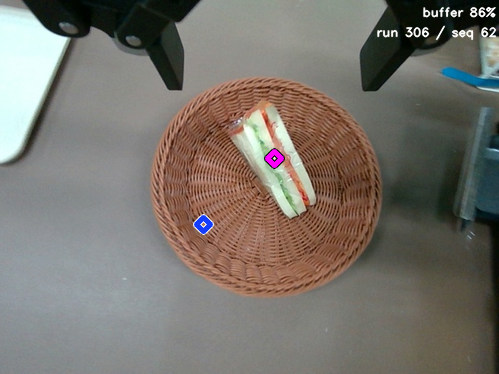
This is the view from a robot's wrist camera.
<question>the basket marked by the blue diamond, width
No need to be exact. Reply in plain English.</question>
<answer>Side to side, the width of the basket marked by the blue diamond is about 29 cm.</answer>
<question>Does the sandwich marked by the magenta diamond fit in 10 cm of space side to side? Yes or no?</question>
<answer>yes</answer>
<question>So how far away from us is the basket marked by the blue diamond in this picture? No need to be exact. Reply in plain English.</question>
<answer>The distance from the camera to the basket marked by the blue diamond is 40 cm.</answer>
